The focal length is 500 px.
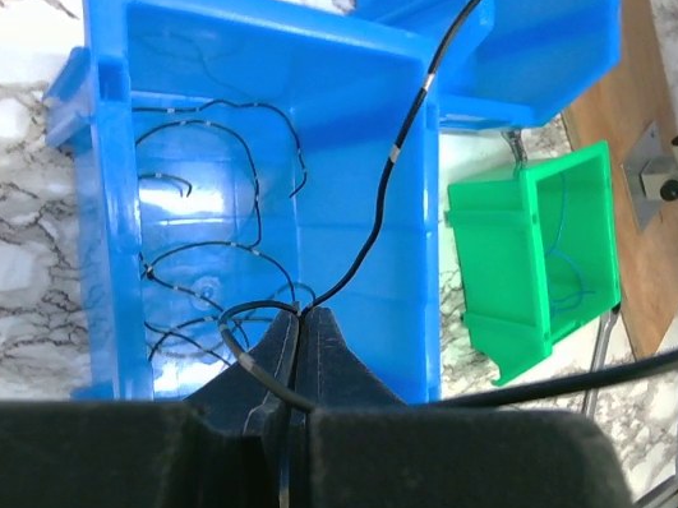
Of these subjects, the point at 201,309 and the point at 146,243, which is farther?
the point at 201,309

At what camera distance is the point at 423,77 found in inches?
9.07

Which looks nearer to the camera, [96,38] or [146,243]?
[96,38]

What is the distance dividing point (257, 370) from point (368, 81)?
0.197m

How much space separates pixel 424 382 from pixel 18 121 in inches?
8.96

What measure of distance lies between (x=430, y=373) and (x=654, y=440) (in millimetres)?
652

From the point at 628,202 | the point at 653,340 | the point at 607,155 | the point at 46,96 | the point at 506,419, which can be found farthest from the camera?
the point at 653,340

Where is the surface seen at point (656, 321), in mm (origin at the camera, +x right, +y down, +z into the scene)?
(416, 88, 657)

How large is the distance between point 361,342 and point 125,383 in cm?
14.4

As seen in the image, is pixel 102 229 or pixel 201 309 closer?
pixel 102 229

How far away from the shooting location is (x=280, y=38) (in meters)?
0.192

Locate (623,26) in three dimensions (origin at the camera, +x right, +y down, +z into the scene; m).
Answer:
(0.313, -0.251, 0.552)

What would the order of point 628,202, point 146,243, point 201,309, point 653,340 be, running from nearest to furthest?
point 146,243, point 201,309, point 628,202, point 653,340

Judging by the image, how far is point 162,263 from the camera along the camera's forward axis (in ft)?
0.882

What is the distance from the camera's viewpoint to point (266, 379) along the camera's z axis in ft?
0.283

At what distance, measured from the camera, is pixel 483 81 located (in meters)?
0.412

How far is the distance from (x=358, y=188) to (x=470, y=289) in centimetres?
19.2

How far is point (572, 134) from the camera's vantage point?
514 mm

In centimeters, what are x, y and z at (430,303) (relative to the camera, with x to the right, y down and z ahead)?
(4.4, 2.4, 24.1)

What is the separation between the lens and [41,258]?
0.237m

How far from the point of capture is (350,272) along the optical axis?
0.898ft

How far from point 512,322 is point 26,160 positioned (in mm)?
339

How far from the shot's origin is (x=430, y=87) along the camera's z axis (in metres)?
0.232
